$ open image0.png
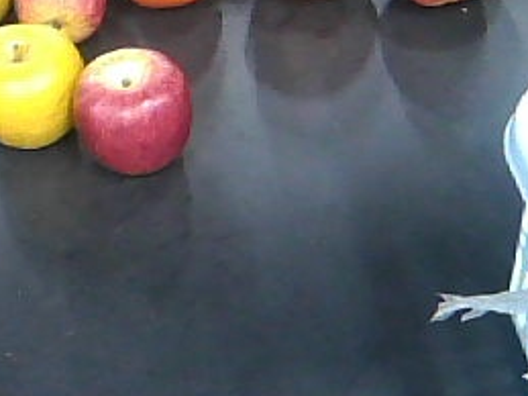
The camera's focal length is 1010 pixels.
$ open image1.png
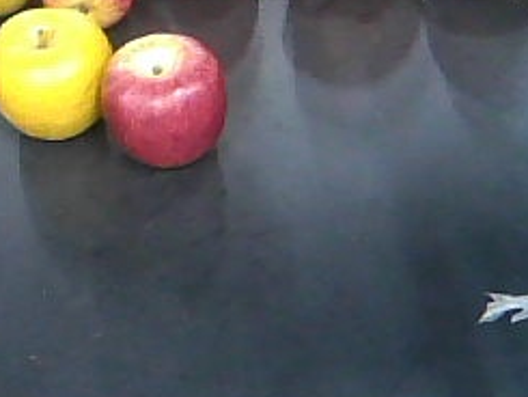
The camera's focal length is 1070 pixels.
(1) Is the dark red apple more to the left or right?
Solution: Left.
